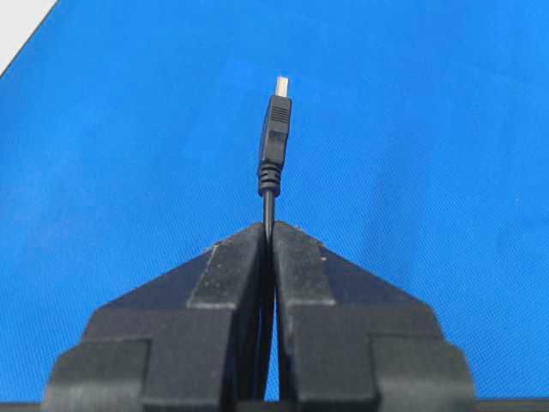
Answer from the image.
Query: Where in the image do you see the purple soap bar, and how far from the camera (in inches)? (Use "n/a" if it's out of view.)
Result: n/a
Query: Tell me the distance from the viewpoint to the spot at pixel column 448, row 104. In inches, please. Number only.
Result: 11.5
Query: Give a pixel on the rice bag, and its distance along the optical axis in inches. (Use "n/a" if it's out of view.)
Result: n/a
Query: Give the pixel coordinates of a plug. (Use "n/a" if it's out of view.)
Result: column 274, row 129
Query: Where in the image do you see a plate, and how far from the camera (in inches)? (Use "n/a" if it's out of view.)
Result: n/a
